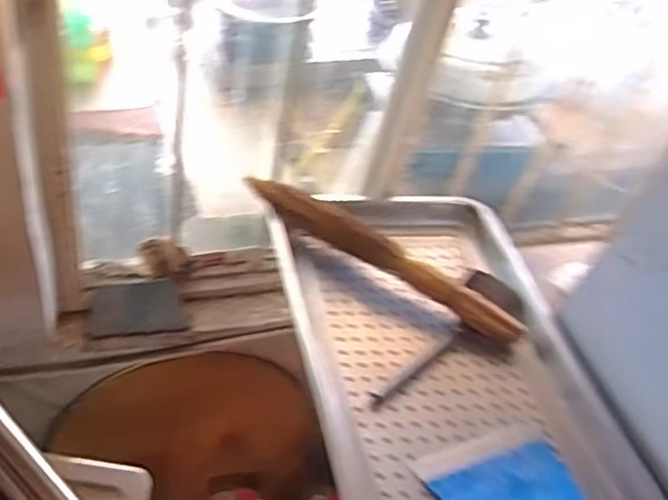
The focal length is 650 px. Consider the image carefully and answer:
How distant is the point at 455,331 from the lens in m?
1.05

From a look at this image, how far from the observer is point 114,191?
1094 mm

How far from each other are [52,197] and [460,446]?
2.233ft

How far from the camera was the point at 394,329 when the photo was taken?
40.83 inches

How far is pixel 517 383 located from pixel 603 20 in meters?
0.87

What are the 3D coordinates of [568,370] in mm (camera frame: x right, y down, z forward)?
(319, 165, 1041)

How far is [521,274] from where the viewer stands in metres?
1.14

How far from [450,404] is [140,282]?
0.59 metres

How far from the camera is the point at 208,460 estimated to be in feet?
4.86

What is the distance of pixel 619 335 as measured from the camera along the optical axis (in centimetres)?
115.4

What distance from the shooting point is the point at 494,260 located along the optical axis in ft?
3.86

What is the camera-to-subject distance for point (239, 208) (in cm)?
137.3

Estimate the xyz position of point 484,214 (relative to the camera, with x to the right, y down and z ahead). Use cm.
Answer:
(24.9, -7.0, 122.3)

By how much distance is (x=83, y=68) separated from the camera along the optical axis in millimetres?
1458

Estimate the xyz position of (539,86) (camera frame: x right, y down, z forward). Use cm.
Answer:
(46.4, -39.7, 163.9)

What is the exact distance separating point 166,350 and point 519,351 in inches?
23.28
